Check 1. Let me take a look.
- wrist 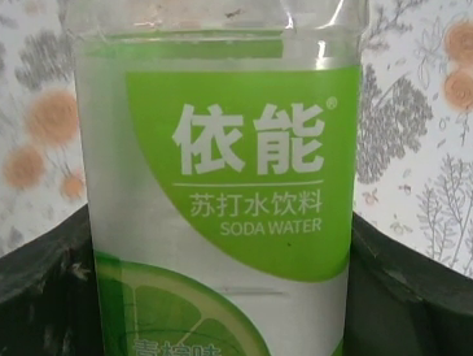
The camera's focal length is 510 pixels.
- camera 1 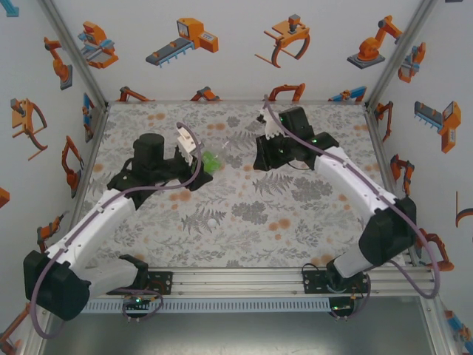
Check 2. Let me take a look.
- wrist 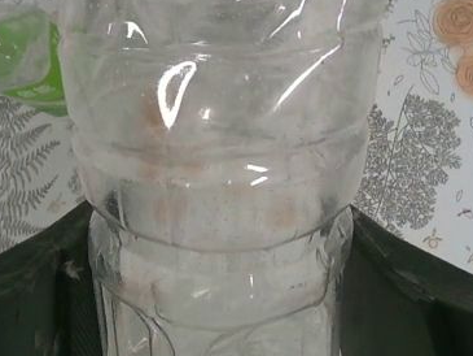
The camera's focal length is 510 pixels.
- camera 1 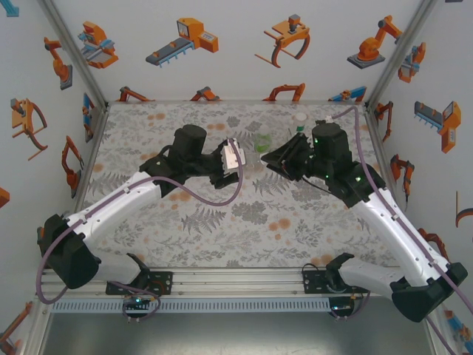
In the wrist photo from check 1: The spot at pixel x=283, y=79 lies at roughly 8cm from the camera.
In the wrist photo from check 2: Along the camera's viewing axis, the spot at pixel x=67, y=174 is 43cm out.
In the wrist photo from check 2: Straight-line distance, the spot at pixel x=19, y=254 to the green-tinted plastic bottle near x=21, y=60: 26cm.
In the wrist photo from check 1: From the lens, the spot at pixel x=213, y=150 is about 9cm away.
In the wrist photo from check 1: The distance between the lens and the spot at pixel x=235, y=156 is 9cm.
